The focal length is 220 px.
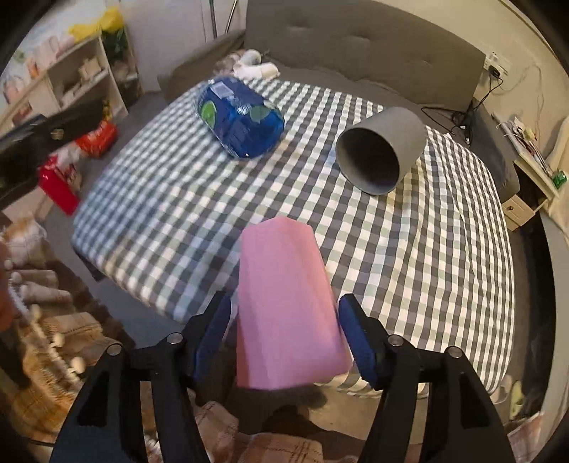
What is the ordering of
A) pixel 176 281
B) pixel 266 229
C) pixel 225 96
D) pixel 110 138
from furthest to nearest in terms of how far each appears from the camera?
pixel 110 138, pixel 225 96, pixel 176 281, pixel 266 229

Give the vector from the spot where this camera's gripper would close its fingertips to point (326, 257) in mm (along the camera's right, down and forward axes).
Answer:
(34, -22, 48)

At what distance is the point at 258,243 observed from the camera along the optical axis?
0.130m

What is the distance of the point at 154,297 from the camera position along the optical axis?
0.155 meters

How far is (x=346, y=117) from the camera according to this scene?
10.56 inches

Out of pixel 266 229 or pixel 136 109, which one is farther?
pixel 136 109

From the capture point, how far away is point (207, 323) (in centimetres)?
8.1

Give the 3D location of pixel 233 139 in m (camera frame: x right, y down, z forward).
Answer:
(-0.048, -0.095, 0.190)

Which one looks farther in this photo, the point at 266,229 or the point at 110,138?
the point at 110,138

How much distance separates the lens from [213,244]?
17.9 cm

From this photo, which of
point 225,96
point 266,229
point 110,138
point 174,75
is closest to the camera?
point 266,229

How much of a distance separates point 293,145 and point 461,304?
0.829ft

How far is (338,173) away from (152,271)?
0.674 ft

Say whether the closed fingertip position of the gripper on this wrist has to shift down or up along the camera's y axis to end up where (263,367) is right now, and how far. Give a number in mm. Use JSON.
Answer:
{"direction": "down", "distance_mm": 21}

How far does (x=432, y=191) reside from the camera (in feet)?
0.723

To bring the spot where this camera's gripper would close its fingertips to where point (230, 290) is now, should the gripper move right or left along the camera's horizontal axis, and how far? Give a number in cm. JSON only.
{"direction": "left", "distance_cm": 4.3}

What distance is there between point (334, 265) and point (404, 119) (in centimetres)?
16.4

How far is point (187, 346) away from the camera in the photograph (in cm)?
6.9

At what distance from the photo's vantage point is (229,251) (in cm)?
17.7

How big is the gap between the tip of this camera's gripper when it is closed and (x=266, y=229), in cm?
4.5

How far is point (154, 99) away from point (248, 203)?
1850 millimetres

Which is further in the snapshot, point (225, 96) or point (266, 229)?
point (225, 96)

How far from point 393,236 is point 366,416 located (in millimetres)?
689

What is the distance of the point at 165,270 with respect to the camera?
0.545 feet

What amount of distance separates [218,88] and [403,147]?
0.198 metres

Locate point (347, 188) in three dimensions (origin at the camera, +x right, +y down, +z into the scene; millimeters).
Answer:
(64, -52, 212)

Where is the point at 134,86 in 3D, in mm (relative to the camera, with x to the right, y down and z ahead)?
(-1292, -1325, 1202)
